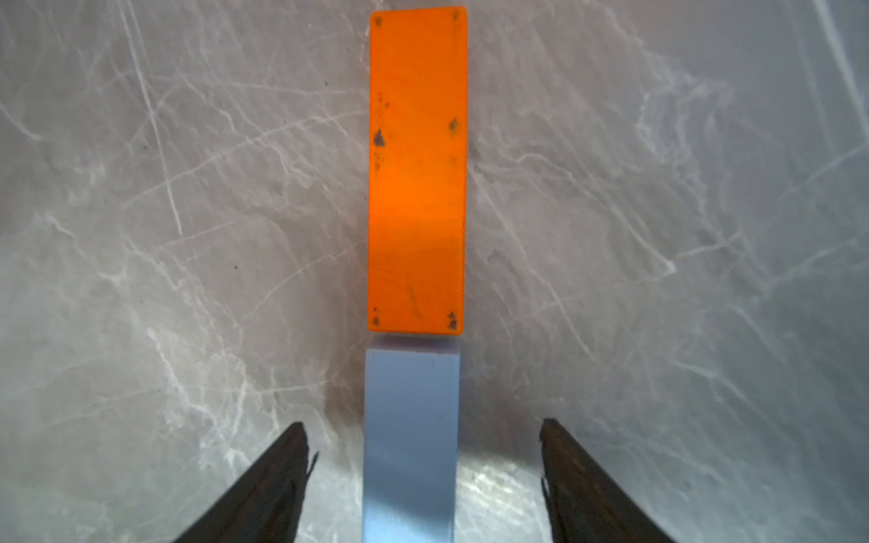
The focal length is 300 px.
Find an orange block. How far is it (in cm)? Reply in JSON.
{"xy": [417, 144], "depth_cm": 8.8}
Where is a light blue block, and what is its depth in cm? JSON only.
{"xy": [412, 366], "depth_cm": 9.0}
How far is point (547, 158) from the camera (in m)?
0.099
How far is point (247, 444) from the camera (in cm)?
11.1
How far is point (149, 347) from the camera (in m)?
0.113
